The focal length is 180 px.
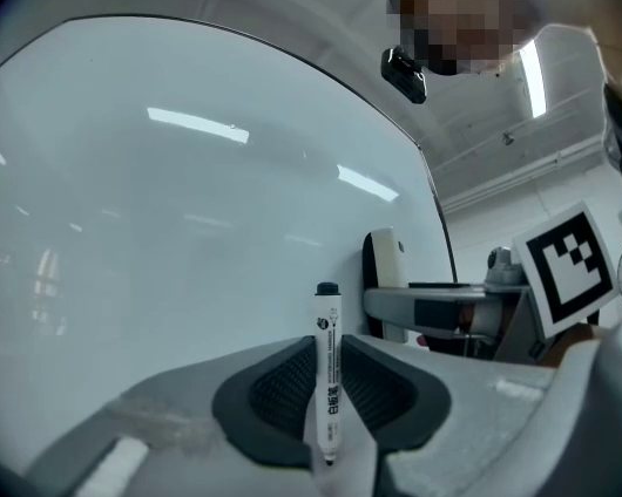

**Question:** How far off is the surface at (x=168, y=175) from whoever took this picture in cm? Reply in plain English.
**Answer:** 12.9 centimetres, roughly.

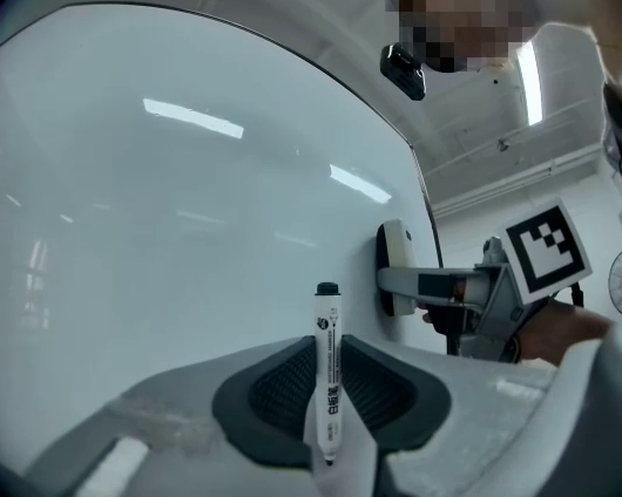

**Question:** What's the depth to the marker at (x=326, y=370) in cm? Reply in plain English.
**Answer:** The marker at (x=326, y=370) sits about 9.7 centimetres away.

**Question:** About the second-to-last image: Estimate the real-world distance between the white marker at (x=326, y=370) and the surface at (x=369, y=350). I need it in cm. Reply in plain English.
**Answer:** ~3.4 centimetres

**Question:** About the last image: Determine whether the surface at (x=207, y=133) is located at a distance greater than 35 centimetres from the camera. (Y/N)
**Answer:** N

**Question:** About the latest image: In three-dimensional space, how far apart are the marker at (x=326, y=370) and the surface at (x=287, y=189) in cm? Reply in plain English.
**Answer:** Looks like 16.8 centimetres.

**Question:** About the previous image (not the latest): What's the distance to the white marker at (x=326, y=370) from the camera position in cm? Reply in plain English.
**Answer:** It's 9.6 centimetres away.

